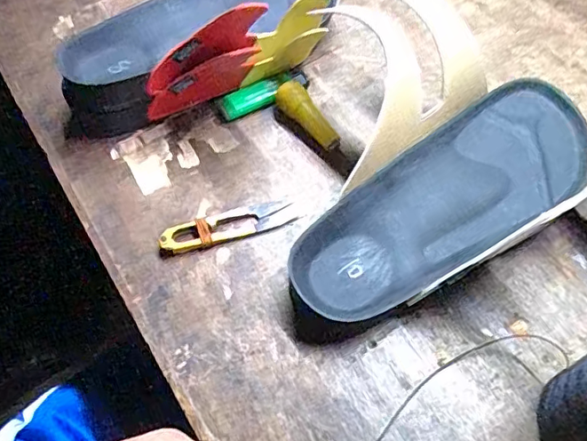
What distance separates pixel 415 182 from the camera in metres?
0.381

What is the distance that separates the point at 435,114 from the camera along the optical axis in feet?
1.297

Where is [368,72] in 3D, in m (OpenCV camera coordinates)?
(0.067, -0.132, 0.469)

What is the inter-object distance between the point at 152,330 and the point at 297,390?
10.5 cm

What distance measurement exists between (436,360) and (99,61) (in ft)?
1.126

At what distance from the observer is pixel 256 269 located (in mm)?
373

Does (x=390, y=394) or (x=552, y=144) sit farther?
(x=552, y=144)

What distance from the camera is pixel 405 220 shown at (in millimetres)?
368

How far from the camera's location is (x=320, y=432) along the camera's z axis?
1.040ft

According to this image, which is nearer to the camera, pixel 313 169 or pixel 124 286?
pixel 124 286

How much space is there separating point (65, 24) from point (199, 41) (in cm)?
22.8

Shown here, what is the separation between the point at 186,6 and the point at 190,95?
0.085 m

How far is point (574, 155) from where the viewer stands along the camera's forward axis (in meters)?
0.402

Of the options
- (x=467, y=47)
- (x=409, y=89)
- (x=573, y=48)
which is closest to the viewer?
(x=409, y=89)

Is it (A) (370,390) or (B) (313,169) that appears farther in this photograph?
(B) (313,169)

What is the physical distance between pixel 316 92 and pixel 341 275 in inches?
7.13

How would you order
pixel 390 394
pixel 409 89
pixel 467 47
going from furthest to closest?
pixel 467 47
pixel 409 89
pixel 390 394

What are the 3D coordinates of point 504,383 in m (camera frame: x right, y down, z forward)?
(0.132, 0.102, 0.332)

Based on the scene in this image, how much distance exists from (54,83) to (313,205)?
0.857 feet

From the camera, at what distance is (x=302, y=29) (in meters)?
0.419

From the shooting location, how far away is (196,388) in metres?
0.329

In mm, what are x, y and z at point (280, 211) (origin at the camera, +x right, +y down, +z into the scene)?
(-10, -7, 396)

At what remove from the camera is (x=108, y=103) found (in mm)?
412
